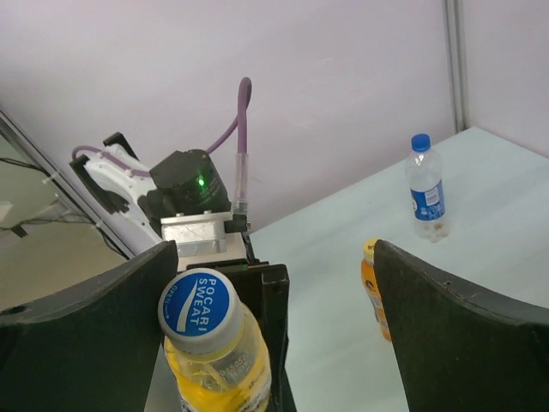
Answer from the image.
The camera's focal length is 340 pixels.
**I'd like to know which is nearer the camera: pixel (225, 219) or pixel (516, 34).**
Pixel (225, 219)

**distance from camera to pixel (515, 41)?**
0.694 metres

**Please give distance of pixel (162, 175) from pixel (516, 34).**
0.782 metres

**what is distance of pixel (301, 39) to the camera**
0.774 metres

**Verify: pixel (428, 397) has smaller depth from the camera than pixel (162, 175).**
Yes

